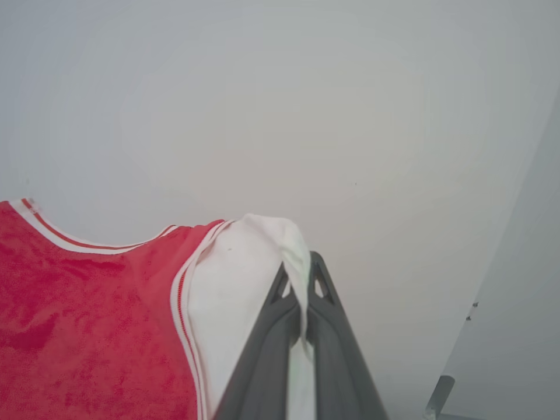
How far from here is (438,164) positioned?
37.0 cm

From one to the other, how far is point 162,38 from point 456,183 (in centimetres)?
43.5

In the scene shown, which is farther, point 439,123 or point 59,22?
point 59,22

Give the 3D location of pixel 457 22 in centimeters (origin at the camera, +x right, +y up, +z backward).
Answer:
(20.2, 21.5, -31.0)

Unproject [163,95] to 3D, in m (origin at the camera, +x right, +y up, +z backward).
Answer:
(-0.162, 0.159, -0.412)

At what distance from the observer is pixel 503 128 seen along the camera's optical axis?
0.34 m

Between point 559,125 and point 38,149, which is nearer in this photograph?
point 559,125

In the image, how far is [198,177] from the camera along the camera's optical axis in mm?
446

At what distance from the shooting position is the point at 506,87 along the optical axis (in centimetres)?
32.1

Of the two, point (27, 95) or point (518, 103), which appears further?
point (27, 95)

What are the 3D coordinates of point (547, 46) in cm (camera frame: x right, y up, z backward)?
(30.3, 18.6, -29.6)

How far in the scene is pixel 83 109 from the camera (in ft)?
1.44

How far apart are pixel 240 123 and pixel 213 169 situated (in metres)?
0.08

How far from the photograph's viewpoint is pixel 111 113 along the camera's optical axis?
43.4cm

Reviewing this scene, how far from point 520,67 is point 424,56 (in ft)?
0.36

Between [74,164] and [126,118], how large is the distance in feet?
0.42

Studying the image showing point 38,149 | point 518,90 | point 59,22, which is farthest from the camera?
point 38,149

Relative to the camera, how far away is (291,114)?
38.8cm

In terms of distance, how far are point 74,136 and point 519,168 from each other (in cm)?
63.8

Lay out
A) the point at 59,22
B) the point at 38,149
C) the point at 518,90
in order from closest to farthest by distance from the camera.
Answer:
the point at 518,90, the point at 59,22, the point at 38,149

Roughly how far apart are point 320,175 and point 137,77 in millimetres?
288

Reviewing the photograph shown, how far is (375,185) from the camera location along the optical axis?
39.9 cm

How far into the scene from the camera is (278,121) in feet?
1.29
